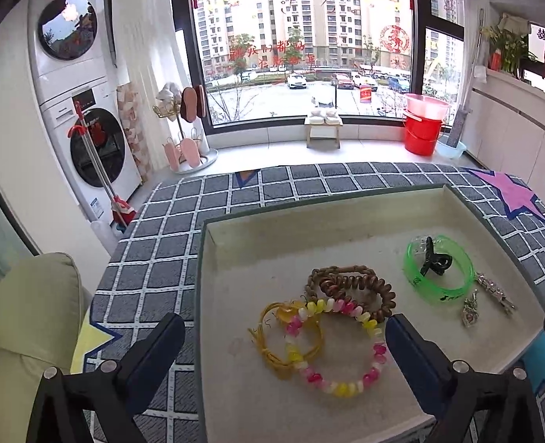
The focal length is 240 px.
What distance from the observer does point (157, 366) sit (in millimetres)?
73

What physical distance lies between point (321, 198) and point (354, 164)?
14.9 cm

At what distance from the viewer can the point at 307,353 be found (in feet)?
0.485

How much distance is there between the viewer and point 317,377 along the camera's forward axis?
0.418ft

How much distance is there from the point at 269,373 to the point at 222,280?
9.4 centimetres

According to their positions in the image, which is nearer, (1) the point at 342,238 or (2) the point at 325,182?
(1) the point at 342,238

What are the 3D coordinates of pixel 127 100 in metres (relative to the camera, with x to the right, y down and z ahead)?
(-0.983, -0.837, 1.270)

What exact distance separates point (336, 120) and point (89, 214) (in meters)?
1.705

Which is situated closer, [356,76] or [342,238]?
[342,238]

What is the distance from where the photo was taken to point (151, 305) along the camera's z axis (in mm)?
197

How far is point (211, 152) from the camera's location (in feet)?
6.078

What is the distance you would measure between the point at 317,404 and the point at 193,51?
6.630 ft

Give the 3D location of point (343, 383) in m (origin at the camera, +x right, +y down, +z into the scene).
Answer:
(0.045, 0.104, 0.126)

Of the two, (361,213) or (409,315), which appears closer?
(409,315)

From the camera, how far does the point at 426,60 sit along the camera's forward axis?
4.418ft

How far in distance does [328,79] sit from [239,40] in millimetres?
750

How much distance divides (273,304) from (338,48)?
6.410ft

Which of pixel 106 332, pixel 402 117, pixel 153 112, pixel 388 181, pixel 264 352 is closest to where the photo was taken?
pixel 264 352

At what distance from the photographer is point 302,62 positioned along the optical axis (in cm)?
155.5

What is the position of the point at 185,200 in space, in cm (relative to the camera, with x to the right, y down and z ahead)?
(-12.4, -3.2, 32.8)

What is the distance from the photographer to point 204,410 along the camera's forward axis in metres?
0.101

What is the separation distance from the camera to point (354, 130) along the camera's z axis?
1.785m

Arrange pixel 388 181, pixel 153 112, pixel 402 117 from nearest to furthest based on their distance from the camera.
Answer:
pixel 388 181, pixel 153 112, pixel 402 117
